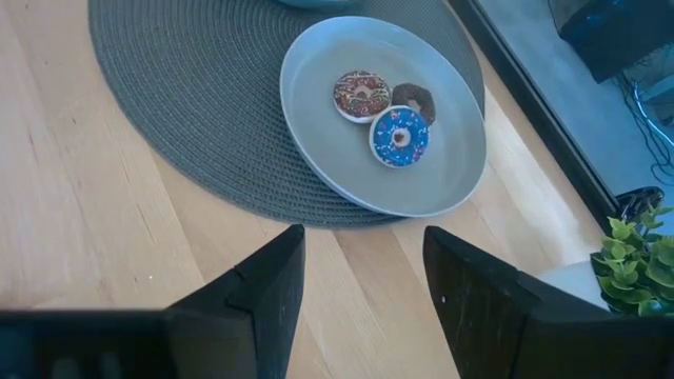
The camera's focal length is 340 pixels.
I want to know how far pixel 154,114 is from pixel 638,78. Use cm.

Estimated: 349.6 cm.

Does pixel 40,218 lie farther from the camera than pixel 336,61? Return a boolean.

false

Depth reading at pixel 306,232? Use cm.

24.6 cm or so.

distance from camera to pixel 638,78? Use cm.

Maybe 259.7 cm.

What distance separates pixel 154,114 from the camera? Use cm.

Close to 23.7 cm.

